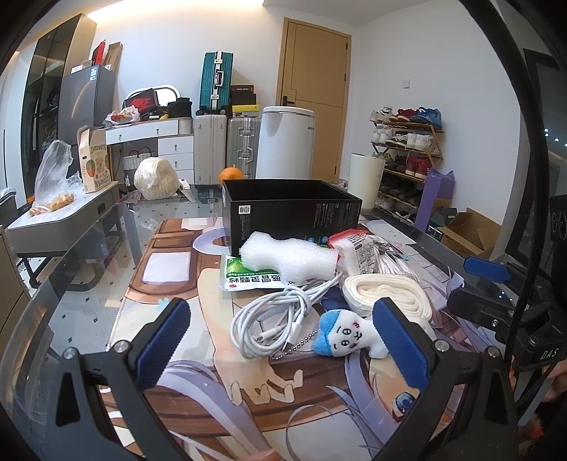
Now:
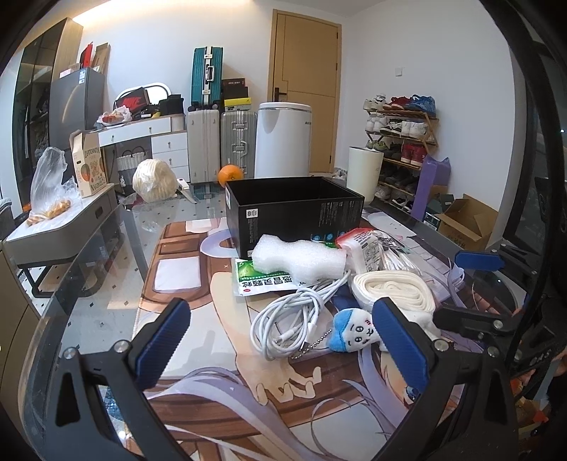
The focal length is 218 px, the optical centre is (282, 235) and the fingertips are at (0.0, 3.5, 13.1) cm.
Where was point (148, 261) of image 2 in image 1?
[142, 256]
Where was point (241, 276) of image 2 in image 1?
[229, 272]
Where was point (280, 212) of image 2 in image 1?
[273, 210]
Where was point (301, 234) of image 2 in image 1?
[294, 234]
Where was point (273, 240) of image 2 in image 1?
[264, 238]
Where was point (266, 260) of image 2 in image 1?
[254, 256]
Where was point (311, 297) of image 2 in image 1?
[298, 296]
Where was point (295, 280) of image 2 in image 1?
[283, 279]
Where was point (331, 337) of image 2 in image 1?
[316, 339]
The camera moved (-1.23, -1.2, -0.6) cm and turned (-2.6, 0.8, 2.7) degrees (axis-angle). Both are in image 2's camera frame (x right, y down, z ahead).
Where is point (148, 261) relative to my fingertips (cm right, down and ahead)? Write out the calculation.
Same point in image 1: (142, 256)
Lens distortion: too large to triangulate
Depth ≈ 25.0 cm
Right of the camera ≈ -17.9 cm
Down from the camera ≈ 3.4 cm
Offset = (right, down, depth) − fingertips = (-17.9, 3.4, 25.0) − (0.0, 3.5, 13.1) = (-17.9, -0.1, 11.9) cm
Between the fingers? no
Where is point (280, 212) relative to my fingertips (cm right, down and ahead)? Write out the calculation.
Same point in image 1: (273, 210)
Lens distortion: too large to triangulate
Depth ≈ 25.1 cm
Right of the camera = (x − centre x) × depth ÷ focal length = (280 − 282) × 25.1 ÷ 218 = -0.2 cm
Down from the camera = (y − centre y) × depth ÷ focal length = (212 − 235) × 25.1 ÷ 218 = -2.6 cm
Offset = (right, down, depth) − fingertips = (-0.2, -2.6, 25.1) − (0.0, 3.5, 13.1) = (-0.2, -6.1, 12.0) cm
Between the fingers? no
